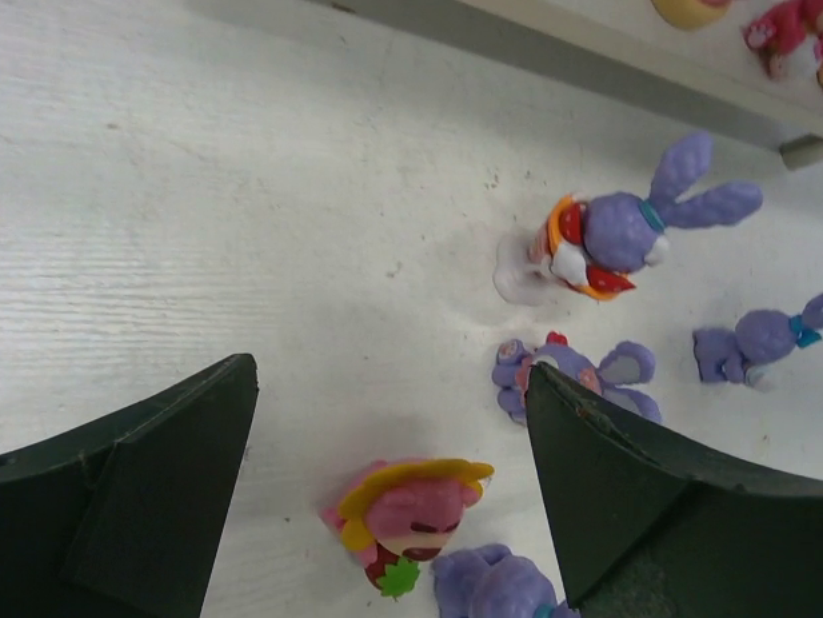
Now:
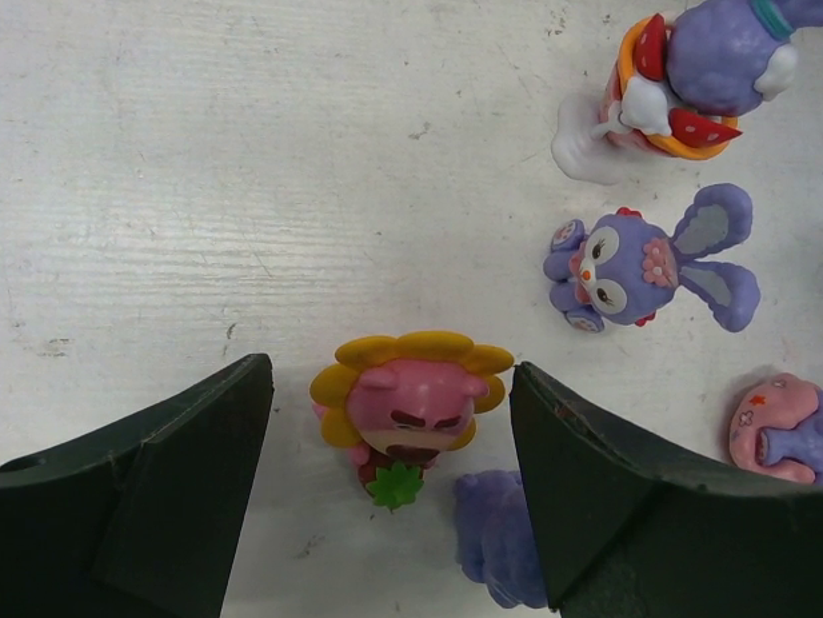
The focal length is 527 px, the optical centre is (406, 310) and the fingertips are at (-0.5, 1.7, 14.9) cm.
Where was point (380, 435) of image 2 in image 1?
[397, 541]
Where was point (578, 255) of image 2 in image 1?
[522, 370]
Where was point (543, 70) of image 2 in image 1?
[484, 216]
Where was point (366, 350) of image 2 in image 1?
[391, 476]
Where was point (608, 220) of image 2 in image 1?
[548, 349]
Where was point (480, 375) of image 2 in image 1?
[471, 485]
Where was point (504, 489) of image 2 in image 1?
[480, 566]
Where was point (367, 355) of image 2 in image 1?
[391, 480]
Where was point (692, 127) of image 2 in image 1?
[603, 281]
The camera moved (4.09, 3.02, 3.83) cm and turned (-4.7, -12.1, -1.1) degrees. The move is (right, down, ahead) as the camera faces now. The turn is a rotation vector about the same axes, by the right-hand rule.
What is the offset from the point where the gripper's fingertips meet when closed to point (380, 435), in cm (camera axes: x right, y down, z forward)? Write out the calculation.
Match in image 1: (397, 541)
Lens distortion: small
Without the rotation = (397, 541) rotated by (4.7, 12.1, 1.1) degrees = (504, 495)
Shift in x = 504 - 380 = 124 px
Pixels from centre = 504 - 406 = 98 px
Depth = (focal length * move right - pixels from centre * move ahead) / shift = (527 * 4.09 - 98 * 3.83) / 124 = (2155.43 - 375.34) / 124 = 1780.09 / 124 = 14.4 cm
Right of the camera = (x - centre x) * depth / focal length = (380 - 406) * 14.4 / 527 = -0.7 cm
Down from the camera = (y - centre y) * depth / focal length = (435 - 310) * 14.4 / 527 = 3.4 cm
From the fingertips = (right, down, depth) - fingertips = (-0.7, 3.4, 14.4) - (-0.5, 1.7, 14.9) = (-0.2, 1.7, -0.5) cm
Between the fingers? yes
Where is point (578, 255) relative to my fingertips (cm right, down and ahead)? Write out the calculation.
Match in image 1: (522, 370)
Lens distortion: small
Without the rotation = (522, 370) rotated by (4.7, 12.1, 1.1) degrees = (644, 333)
Shift in y = 333 - 255 = 78 px
Pixels from centre = 333 - 310 = 23 px
Depth = (focal length * move down - pixels from centre * move ahead) / shift = (527 * 3.02 - 23 * 3.83) / 78 = (1591.54 - 88.09) / 78 = 1503.45 / 78 = 19.3 cm
Right of the camera = (x - centre x) * depth / focal length = (578 - 406) * 19.3 / 527 = 6.3 cm
Down from the camera = (y - centre y) * depth / focal length = (255 - 310) * 19.3 / 527 = -2.0 cm
From the fingertips = (right, down, depth) - fingertips = (6.3, -2.0, 19.3) - (-0.5, 1.7, 14.9) = (6.8, -3.7, 4.4) cm
Between the fingers? no
